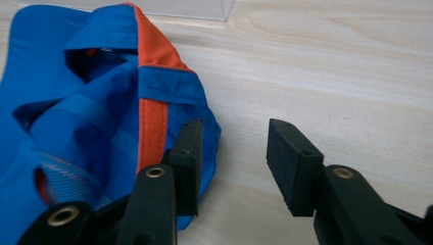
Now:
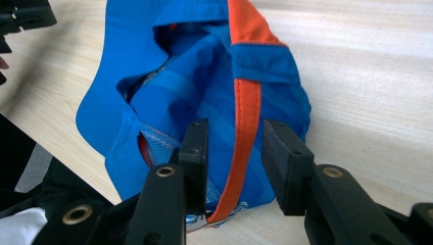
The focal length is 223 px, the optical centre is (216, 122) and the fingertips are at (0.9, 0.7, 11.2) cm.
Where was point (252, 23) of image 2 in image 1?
[162, 51]
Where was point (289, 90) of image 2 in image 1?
[196, 111]
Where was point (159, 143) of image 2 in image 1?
[60, 173]
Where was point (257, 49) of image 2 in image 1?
[165, 73]
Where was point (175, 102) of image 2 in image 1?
[83, 127]
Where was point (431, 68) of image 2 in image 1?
[309, 97]
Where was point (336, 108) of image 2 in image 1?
[244, 131]
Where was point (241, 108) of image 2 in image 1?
[146, 127]
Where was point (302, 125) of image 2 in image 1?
[212, 145]
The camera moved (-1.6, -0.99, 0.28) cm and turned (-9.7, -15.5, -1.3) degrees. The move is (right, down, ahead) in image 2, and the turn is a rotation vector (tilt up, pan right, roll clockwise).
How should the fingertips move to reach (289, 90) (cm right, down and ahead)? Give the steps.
In image 1: (196, 111)
Lens distortion: small
Corrected for the turn = (196, 111) rotated by (9.7, 15.5, 1.3) degrees = (258, 72)
Disparity in x = 258 - 289 = -31 px
Pixels from centre = 258 - 216 = 42 px
Depth = (focal length × move right - pixels from centre × move ahead) / disparity = (223 × (-1.6) - 42 × 0.28) / (-31) = (-356.8 - 11.76) / (-31) = -368.56 / (-31) = 11.9 cm
Right of the camera = (x - centre x) × depth / focal length = (289 - 216) × 11.9 / 223 = 3.9 cm
Down from the camera = (y - centre y) × depth / focal length = (90 - 122) × 11.9 / 223 = -1.7 cm
Offset = (right, down, depth) - fingertips = (3.9, -1.7, 11.9) - (0.9, 0.7, 11.2) = (3.0, -2.4, 0.7) cm
Would the fingertips close on that exact spot? no
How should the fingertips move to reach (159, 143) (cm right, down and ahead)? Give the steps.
In image 1: (60, 173)
Lens distortion: small, but the shift is too small to rely on once the turn is undone
Depth ≈ 15.3 cm
Right of the camera = (x - centre x) × depth / focal length = (159 - 216) × 15.3 / 223 = -3.9 cm
Down from the camera = (y - centre y) × depth / focal length = (143 - 122) × 15.3 / 223 = 1.4 cm
Offset = (right, down, depth) - fingertips = (-3.9, 1.4, 15.3) - (0.9, 0.7, 11.2) = (-4.8, 0.7, 4.1) cm
Would the fingertips close on that exact spot? no
